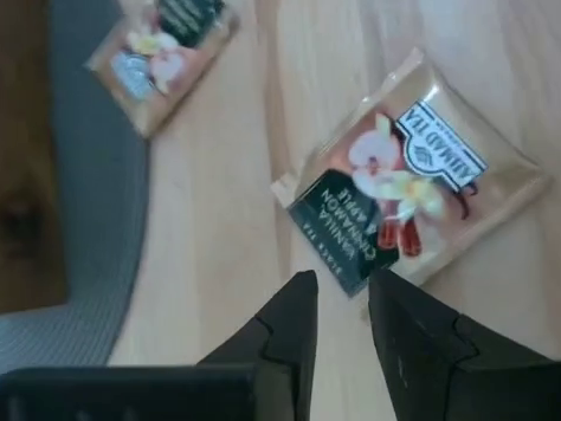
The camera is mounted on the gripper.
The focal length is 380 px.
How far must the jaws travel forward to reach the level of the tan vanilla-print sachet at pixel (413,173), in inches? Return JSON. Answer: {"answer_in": 1.2}
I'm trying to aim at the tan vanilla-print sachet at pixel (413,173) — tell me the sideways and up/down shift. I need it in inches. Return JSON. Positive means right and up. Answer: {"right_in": 1.1, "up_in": 0.9}
